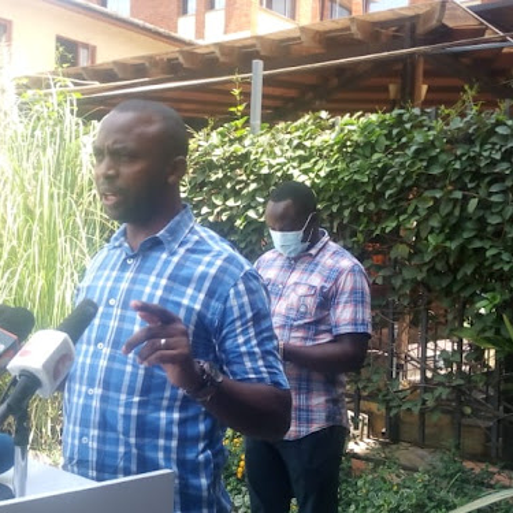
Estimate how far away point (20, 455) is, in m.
1.453
